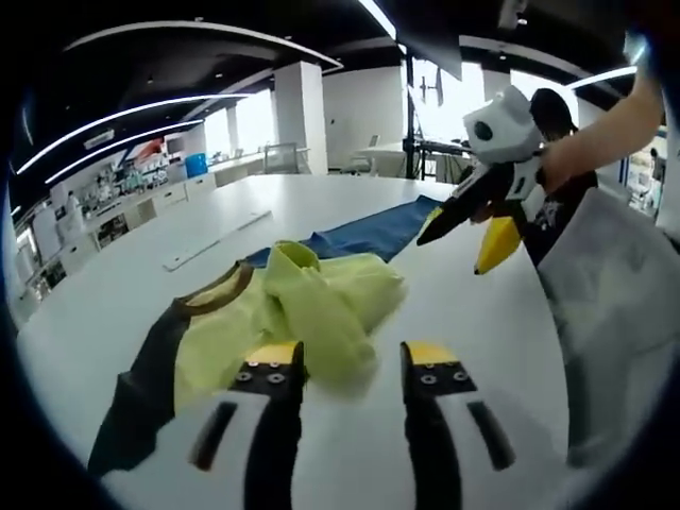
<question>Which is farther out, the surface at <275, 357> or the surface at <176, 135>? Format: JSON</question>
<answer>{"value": "surface at <176, 135>"}</answer>
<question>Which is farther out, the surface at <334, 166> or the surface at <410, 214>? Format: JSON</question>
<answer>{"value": "surface at <334, 166>"}</answer>
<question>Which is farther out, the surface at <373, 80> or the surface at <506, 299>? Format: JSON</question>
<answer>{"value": "surface at <373, 80>"}</answer>
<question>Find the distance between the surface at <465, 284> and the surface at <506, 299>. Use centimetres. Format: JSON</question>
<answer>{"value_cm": 5.9}</answer>
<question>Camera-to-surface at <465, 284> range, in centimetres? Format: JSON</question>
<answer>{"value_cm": 25.7}</answer>
